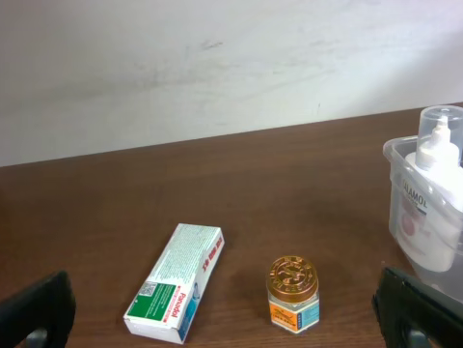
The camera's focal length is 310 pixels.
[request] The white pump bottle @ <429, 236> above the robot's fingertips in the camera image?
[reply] yes
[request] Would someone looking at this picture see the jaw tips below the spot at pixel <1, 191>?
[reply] yes
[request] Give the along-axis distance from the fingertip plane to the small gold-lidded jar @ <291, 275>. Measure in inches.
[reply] 4.4 inches
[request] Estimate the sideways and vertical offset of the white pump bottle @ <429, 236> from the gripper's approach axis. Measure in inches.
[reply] right 6.4 inches, down 3.2 inches
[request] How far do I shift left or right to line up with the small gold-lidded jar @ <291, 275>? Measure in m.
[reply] right 0.049 metres
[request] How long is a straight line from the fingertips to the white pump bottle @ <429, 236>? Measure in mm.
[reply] 226 millimetres
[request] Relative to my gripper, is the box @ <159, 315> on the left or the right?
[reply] left
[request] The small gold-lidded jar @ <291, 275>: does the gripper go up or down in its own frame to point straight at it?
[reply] down
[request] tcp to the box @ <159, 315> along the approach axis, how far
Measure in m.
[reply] 0.105 metres
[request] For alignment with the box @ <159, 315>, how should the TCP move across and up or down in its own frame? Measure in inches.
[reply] left 2.2 inches, down 5.5 inches
